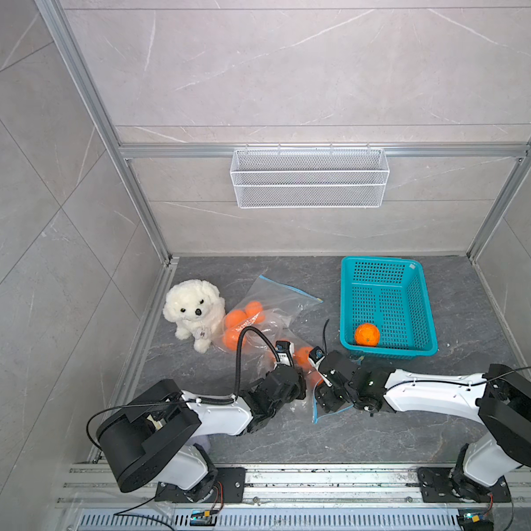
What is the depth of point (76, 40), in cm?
74.5
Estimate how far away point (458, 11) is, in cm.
70.8
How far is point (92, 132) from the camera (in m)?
0.855
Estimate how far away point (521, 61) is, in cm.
77.9
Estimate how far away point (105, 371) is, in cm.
90.7
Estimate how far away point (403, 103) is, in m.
0.847
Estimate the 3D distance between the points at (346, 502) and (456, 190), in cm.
95.7
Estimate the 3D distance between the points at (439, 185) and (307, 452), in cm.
88.4
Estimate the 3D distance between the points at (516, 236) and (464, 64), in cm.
55.0
